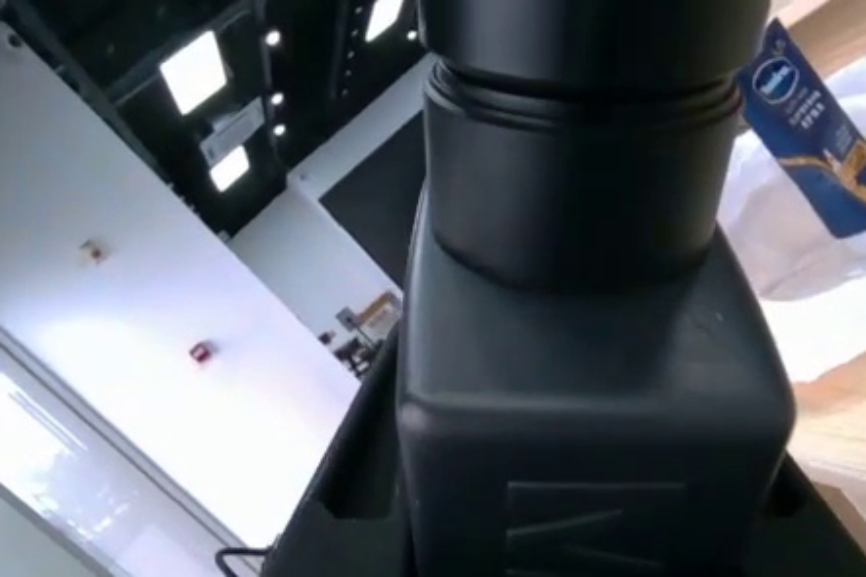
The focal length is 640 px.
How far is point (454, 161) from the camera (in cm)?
6.5
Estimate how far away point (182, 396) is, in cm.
378.2
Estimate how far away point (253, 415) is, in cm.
373.8
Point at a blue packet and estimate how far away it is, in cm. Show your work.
Location: (802, 126)
Edge pixels: (775, 157), (842, 109)
Span in the image = √((842 − 775)² + (157 − 109)²) = 82 px
True span ≈ 6.4 cm
Depth = focal length × true span / span in the image = 640 × 6.4 / 82 = 50.0 cm
